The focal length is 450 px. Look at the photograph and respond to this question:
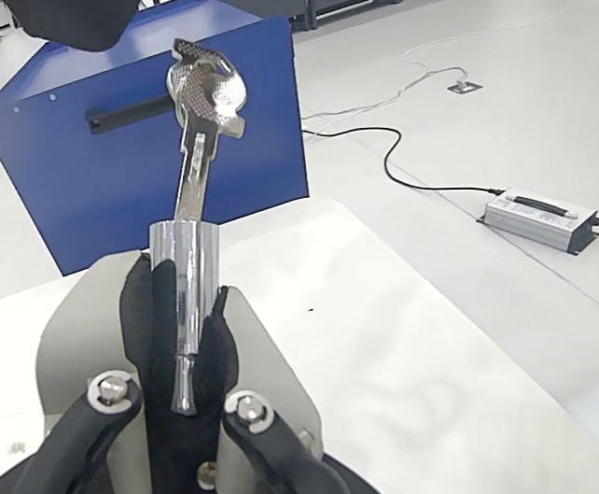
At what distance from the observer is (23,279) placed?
162.2 centimetres

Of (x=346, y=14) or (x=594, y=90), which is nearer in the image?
(x=594, y=90)

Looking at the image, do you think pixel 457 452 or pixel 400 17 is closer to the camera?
pixel 457 452

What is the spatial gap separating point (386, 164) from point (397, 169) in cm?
5.6

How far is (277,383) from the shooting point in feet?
0.31

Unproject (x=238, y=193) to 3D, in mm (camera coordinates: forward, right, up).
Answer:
(673, -90, 79)

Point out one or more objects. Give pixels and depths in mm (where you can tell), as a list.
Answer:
- cable (432, 189)
- blue cabinet (142, 167): 602 mm

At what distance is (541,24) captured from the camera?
3.26 meters

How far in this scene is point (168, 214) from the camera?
64.6 centimetres

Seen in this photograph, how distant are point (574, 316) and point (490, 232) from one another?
401mm

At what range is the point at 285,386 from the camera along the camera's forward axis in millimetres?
95

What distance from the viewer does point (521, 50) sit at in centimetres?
294.1

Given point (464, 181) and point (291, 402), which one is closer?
point (291, 402)

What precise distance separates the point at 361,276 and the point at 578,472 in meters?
0.24

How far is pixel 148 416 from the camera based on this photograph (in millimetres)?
96

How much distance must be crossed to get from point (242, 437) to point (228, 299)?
4.2 cm

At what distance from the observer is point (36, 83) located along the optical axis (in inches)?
23.83

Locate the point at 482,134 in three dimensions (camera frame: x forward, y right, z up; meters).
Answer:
(2.166, 0.757, 0.470)
